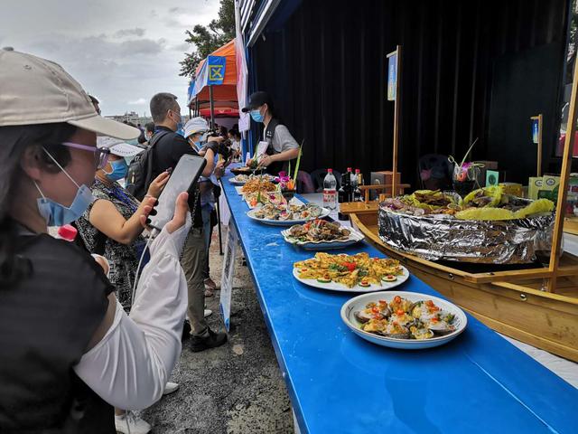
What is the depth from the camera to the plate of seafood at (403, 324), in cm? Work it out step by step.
Edges: (341, 320), (467, 320)
True size across the line of sight ≈ 35.4 cm
Apparent size = 467 - 341 = 126 px
Focal length ≈ 400 px
Depth = focal length · true size / apparent size = 400 · 35.4 / 126 = 112.4 cm
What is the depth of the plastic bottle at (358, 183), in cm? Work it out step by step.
Edges: (357, 168), (358, 201)
True size across the line of sight ≈ 29.3 cm
Apparent size = √((358 - 357)² + (201 - 168)²) = 33 px
Depth = focal length · true size / apparent size = 400 · 29.3 / 33 = 355.2 cm
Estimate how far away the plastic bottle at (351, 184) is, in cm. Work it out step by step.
Edges: (352, 168), (352, 201)
True size across the line of sight ≈ 28.4 cm
Apparent size = 201 - 168 = 33 px
Depth = focal length · true size / apparent size = 400 · 28.4 / 33 = 344.2 cm
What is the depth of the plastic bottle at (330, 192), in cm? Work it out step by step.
Edges: (330, 168), (330, 210)
True size across the line of sight ≈ 33.0 cm
Apparent size = 210 - 168 = 42 px
Depth = focal length · true size / apparent size = 400 · 33.0 / 42 = 314.3 cm
